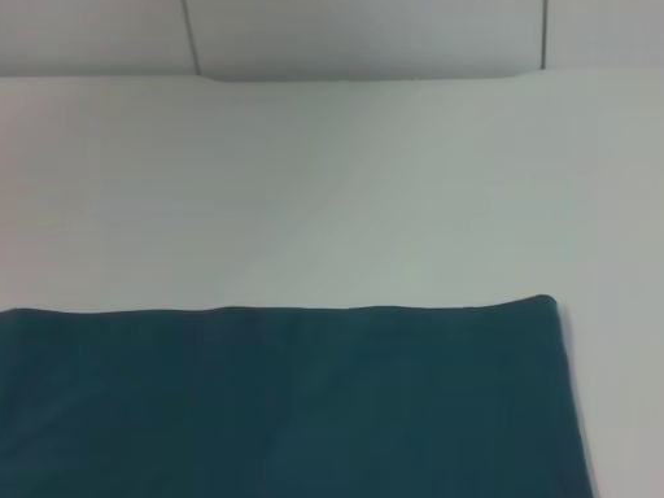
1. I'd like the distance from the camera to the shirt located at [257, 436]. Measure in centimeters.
Approx. 41.8 centimeters.
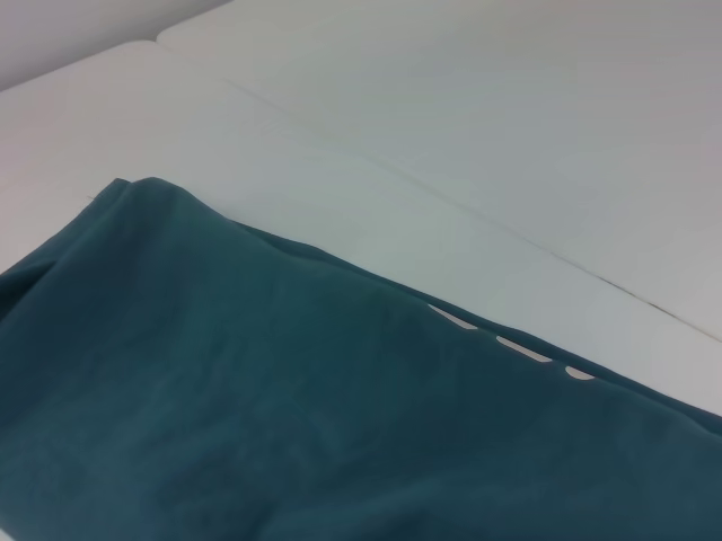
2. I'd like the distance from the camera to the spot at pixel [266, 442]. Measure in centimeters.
Approx. 33.1 centimeters.
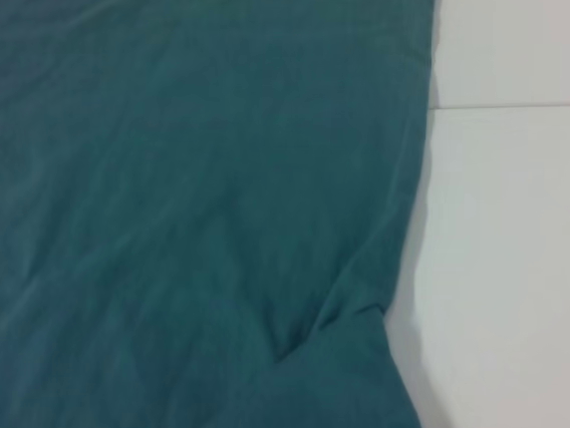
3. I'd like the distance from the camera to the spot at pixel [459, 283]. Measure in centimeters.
Approx. 23.8 centimeters.
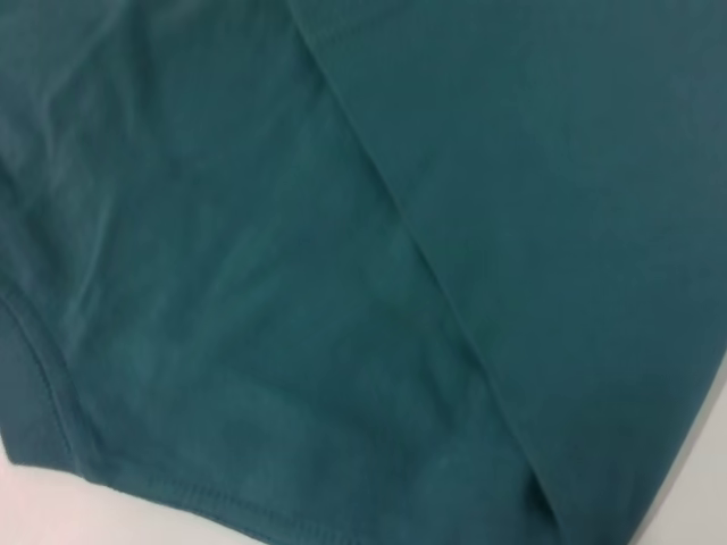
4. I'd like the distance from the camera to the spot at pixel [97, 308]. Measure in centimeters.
Approx. 21.9 centimeters.
